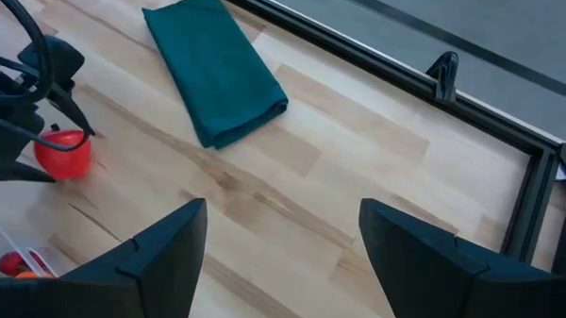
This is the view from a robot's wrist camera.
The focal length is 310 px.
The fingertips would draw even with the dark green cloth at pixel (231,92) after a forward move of 30.9 cm.
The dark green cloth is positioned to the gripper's left.
